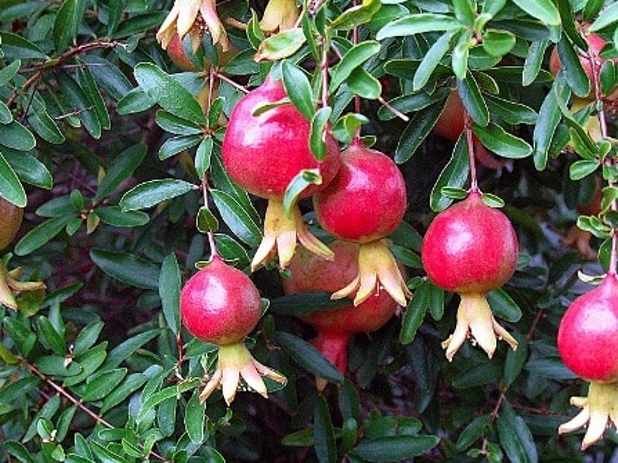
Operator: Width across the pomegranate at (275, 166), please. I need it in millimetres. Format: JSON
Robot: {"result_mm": 43}
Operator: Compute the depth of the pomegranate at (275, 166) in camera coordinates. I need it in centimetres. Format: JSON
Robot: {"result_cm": 53.7}
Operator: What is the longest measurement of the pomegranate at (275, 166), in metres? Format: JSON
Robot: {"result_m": 0.072}
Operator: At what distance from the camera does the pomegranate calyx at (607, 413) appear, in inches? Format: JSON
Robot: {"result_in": 22.6}
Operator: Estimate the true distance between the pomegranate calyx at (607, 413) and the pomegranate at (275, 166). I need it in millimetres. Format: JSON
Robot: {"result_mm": 172}
